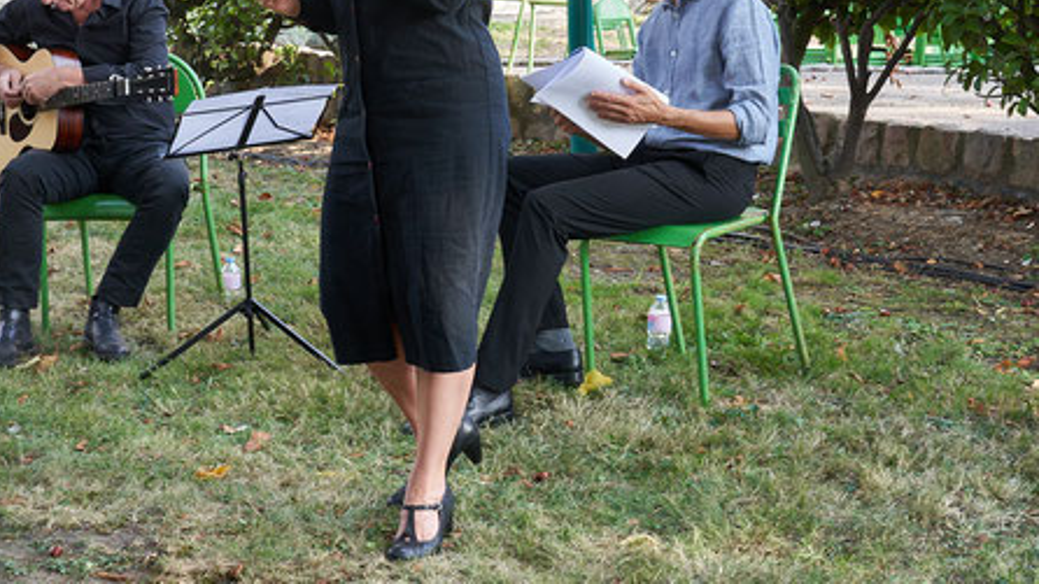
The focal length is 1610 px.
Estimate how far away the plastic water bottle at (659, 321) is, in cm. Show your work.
Edges: (659, 293), (659, 349)
True size: about 19.3 cm
Size in pixels = 349 - 293 = 56 px
Depth = focal length * true size / size in pixels = 1610 * 19.3 / 56 = 554.9 cm
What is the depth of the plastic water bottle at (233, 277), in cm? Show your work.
Edges: (231, 254), (232, 296)
True size: about 16.8 cm
Size in pixels = sqrt((232 - 231)^2 + (296 - 254)^2) = 42 px
Depth = focal length * true size / size in pixels = 1610 * 16.8 / 42 = 644.0 cm
